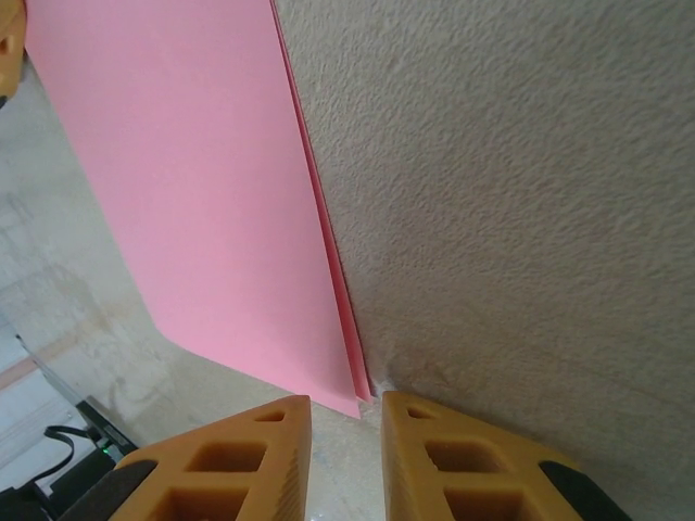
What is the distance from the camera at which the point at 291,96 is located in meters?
0.070

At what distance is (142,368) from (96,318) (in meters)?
0.040

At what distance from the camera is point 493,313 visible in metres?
0.066

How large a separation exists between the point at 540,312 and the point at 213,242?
0.080 metres

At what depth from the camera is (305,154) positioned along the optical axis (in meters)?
0.074

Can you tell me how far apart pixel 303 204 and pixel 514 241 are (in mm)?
39

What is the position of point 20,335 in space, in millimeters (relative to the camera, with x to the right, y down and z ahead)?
(-437, 105, 570)

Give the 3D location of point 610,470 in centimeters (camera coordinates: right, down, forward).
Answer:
(4.2, 3.4, 6.8)

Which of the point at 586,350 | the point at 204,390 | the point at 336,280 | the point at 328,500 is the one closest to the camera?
the point at 586,350

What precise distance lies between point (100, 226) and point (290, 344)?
0.310 feet

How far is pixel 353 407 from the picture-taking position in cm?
10.8

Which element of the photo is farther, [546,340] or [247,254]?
[247,254]

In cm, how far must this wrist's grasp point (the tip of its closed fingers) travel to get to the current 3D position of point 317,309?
2.3

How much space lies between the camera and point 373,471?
0.120 metres

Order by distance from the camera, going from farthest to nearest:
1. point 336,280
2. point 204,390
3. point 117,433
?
point 117,433 > point 204,390 > point 336,280

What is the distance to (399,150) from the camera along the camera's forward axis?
0.062 metres

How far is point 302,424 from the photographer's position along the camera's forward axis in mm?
80

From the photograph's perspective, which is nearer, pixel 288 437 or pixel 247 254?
pixel 288 437

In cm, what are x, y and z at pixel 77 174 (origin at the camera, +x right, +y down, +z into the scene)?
(-9.1, -2.8, 14.4)

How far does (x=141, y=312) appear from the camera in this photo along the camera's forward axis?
178 millimetres

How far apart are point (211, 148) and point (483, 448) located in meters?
0.078

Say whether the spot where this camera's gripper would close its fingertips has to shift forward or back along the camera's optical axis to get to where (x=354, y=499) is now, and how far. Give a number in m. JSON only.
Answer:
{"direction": "forward", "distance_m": 0.045}

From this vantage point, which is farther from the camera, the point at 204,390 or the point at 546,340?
the point at 204,390

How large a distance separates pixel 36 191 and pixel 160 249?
96 millimetres

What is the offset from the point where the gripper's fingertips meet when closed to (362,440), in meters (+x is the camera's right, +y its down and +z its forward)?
(0.004, 0.015, 0.021)

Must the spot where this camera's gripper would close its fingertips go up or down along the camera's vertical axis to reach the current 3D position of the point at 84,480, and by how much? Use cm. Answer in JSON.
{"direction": "down", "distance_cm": 17.6}

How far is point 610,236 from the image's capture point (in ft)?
0.165
